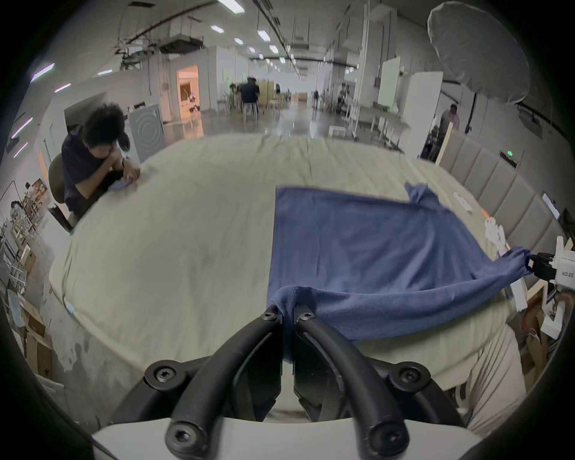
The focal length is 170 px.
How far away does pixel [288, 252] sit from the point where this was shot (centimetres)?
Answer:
approximately 31.5 cm
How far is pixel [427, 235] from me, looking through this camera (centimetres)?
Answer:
approximately 37.4 cm
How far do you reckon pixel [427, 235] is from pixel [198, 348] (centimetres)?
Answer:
approximately 57.0 cm
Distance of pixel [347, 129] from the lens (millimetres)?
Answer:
approximately 3567 mm
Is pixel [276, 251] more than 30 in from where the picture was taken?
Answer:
no
